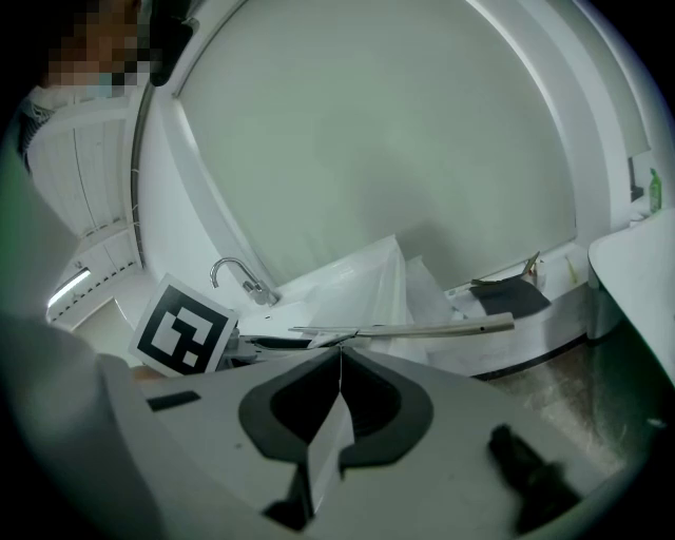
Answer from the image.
Q: From the camera, how far is the spot at column 430, row 152? Report lengths in inches. Round it. Number only.
A: 16
Q: Calculate the distance from the spot at column 430, row 152 to the spot at column 278, row 289. Report lengths in inches. Round it. Number only.
A: 30
Q: Estimate the distance that separates the spot at column 405, row 234 and the spot at column 251, row 140. Report lengths in inches. Round it. Number only.
A: 33
Q: Is the spot at column 266, row 153 in front of the spot at column 473, row 350, as seen from the camera?
A: Nope.
